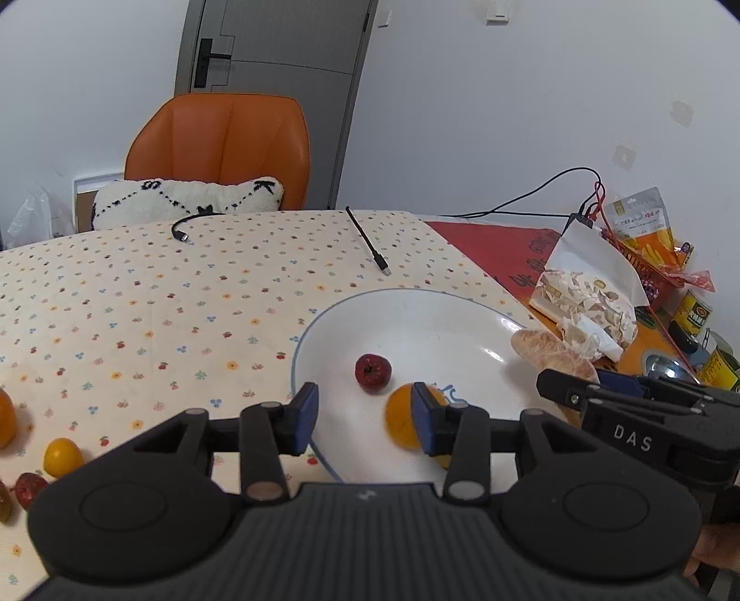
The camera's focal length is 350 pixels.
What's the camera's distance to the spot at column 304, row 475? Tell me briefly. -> Maybe 6.9 inches.
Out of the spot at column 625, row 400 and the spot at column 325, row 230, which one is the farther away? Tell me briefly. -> The spot at column 325, row 230, by depth.
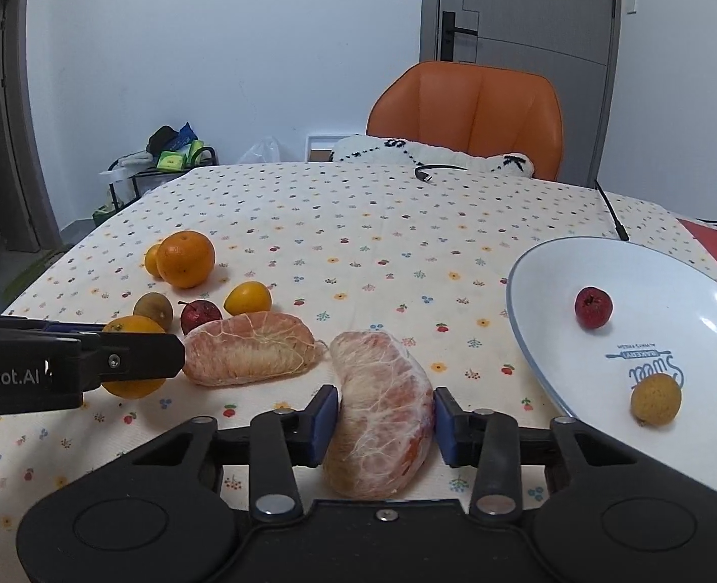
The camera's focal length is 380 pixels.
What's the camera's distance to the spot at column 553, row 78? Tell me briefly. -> Maybe 51.5 inches.
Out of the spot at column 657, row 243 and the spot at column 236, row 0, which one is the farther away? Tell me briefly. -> The spot at column 236, row 0, by depth.
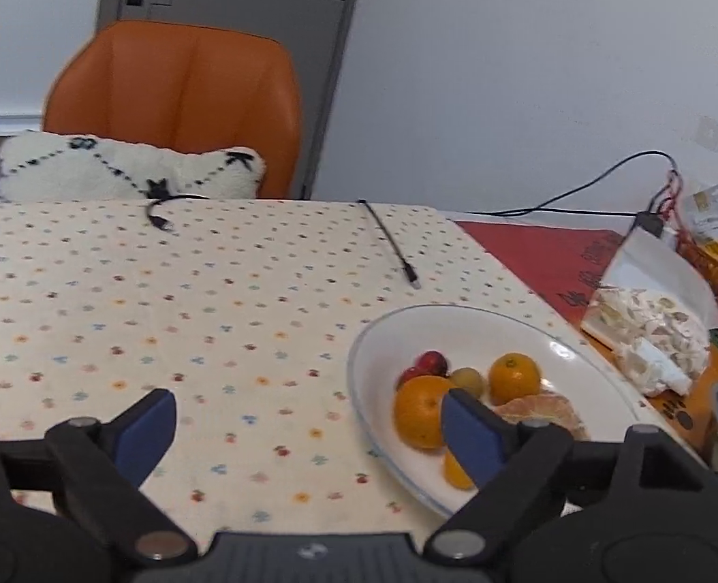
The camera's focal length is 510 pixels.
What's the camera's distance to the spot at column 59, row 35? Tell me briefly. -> Maybe 48.6 inches.
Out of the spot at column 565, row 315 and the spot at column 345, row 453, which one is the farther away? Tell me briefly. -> The spot at column 565, row 315, by depth.
